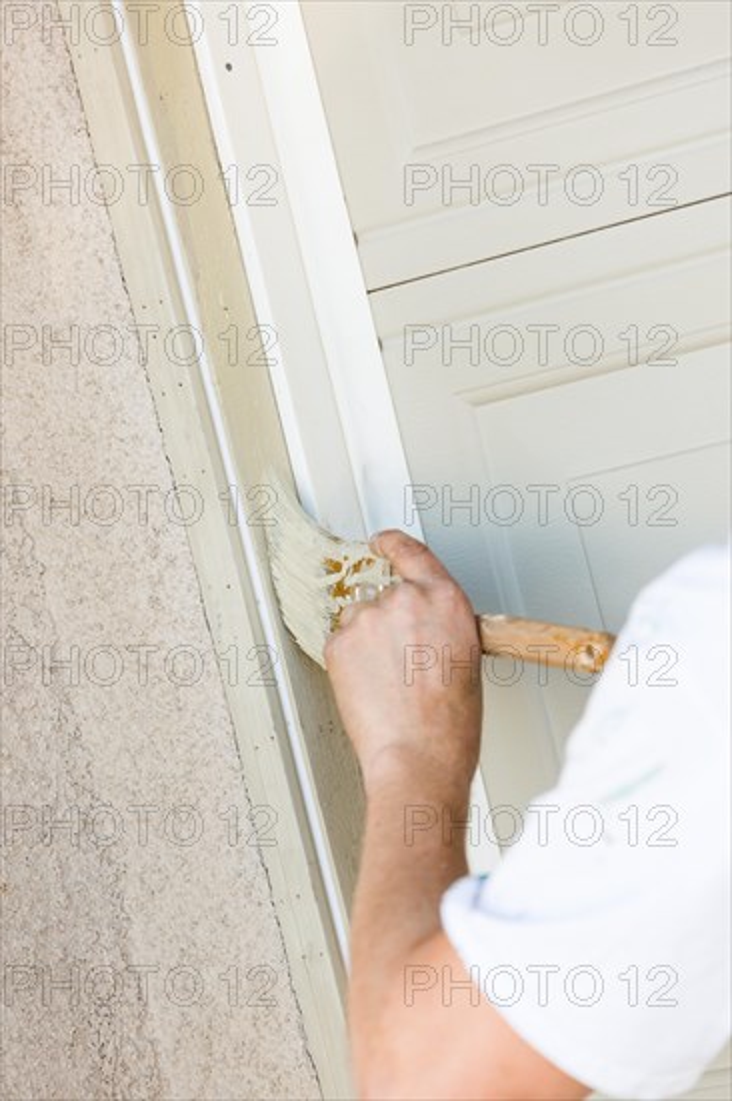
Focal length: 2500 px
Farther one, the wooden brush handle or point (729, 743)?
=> the wooden brush handle
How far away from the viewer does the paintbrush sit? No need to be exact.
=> about 130 cm
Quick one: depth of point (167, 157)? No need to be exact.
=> about 132 cm
